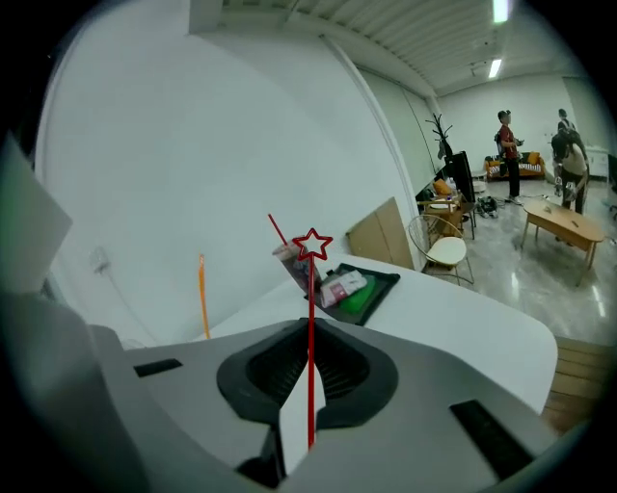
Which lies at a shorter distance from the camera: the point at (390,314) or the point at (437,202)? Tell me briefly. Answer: The point at (390,314), it seems.
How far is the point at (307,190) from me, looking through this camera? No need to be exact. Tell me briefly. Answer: Roughly 687 millimeters from the viewpoint.
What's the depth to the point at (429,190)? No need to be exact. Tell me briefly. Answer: About 2021 millimeters from the camera.
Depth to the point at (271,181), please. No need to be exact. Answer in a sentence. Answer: I'd say 601 millimeters.
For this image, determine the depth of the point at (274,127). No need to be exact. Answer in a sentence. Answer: It's 573 millimeters away.
